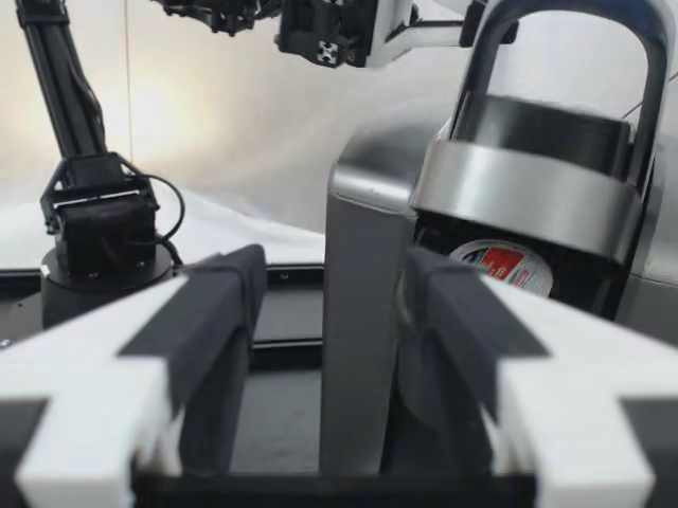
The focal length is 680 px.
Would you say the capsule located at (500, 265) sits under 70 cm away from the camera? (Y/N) Y
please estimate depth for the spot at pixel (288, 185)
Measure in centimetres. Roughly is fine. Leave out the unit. 100
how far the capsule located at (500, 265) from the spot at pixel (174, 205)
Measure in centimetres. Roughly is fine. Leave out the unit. 79
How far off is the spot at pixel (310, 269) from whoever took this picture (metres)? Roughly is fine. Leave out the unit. 0.87
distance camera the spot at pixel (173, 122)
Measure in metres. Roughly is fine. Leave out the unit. 0.97
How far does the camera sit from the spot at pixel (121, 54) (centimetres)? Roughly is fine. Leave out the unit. 93
